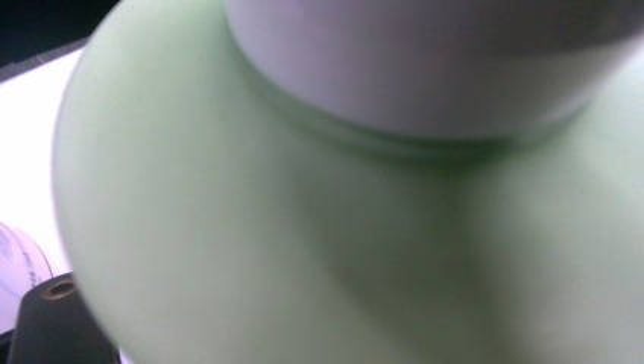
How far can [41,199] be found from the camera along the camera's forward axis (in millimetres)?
266

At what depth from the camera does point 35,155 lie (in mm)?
284

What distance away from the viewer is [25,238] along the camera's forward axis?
0.817 feet

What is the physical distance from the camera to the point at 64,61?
1.104 feet

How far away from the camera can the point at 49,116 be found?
30.4cm

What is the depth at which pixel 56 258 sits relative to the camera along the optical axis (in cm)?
24.4
